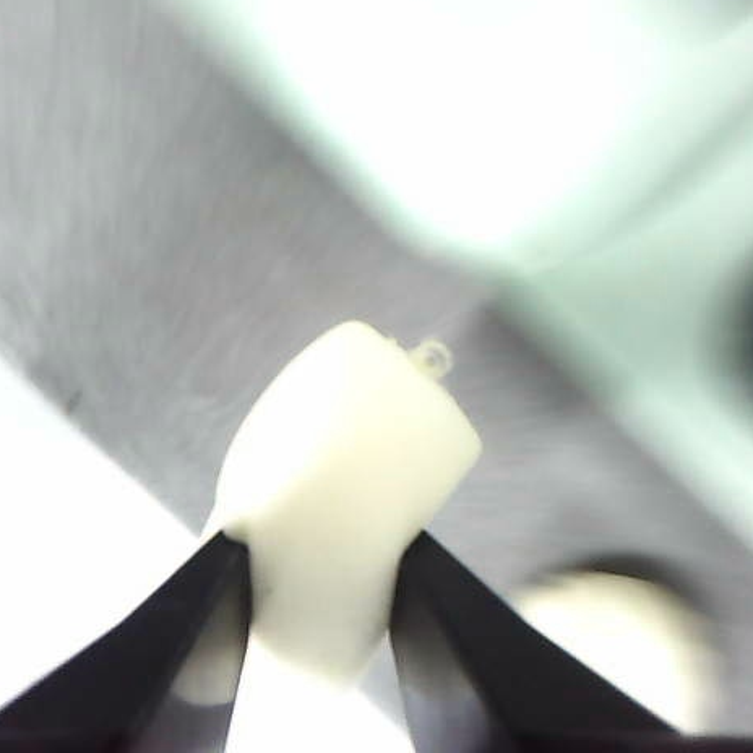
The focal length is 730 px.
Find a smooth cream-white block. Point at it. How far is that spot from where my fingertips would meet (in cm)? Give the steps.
Where the fingertips would meet: pixel (322, 536), depth ~ 12.3 cm
Smooth cream-white block: pixel (356, 445), depth ~ 10.4 cm
Ahead = object depth - fingertip depth = 10.4 - 12.3 = -1.9 cm
Right of the fingertips ~ 0.5 cm
Down from the fingertips ~ -1.8 cm
Total distance = sqrt(ahead**2 + right**2 + down**2) = sqrt((-1.9)**2 + 0.5**2 + (-1.8)**2) = 2.7 cm
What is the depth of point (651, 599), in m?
0.213
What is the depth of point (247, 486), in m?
0.110
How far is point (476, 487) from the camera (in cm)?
22.5
